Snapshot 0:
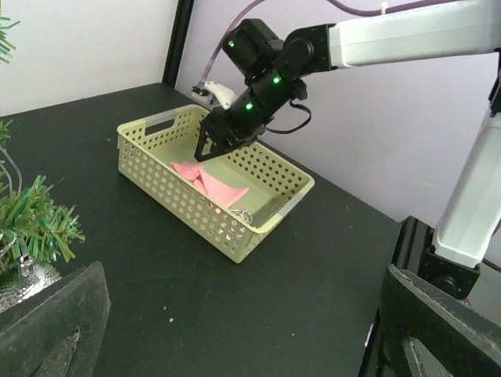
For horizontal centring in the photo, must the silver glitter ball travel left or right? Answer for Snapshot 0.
right
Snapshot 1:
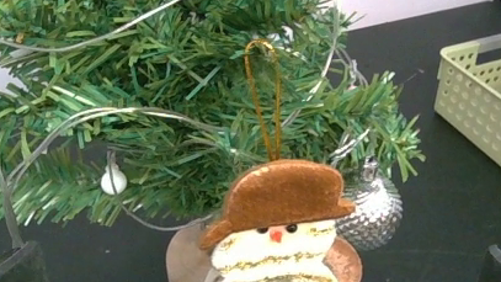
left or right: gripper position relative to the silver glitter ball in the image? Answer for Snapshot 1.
left
